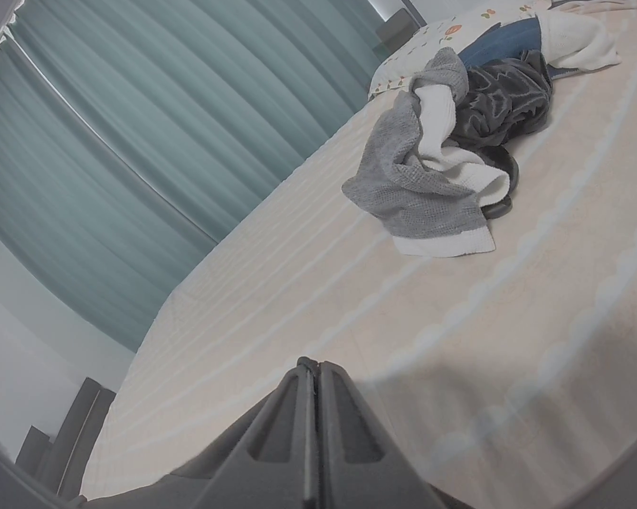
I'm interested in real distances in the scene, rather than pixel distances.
The spot at (475, 232) lies at a distance from the spot at (144, 127) of about 171.1 cm.
The Euclidean distance from the spot at (310, 324) to the spot at (369, 297) measures 8.6 cm.
The distance from the camera to the spot at (310, 324) is 30.2 cm.
From the viewpoint of this photo, the spot at (107, 251) is 151.9 cm away.
In this image, the depth of the spot at (369, 297) is roughly 26.4 cm.
The depth of the spot at (461, 302) is 18.6 cm.
Between the spot at (461, 302) and the spot at (107, 251), the distance is 218.5 cm.
The spot at (144, 127) is at a depth of 117.4 cm.
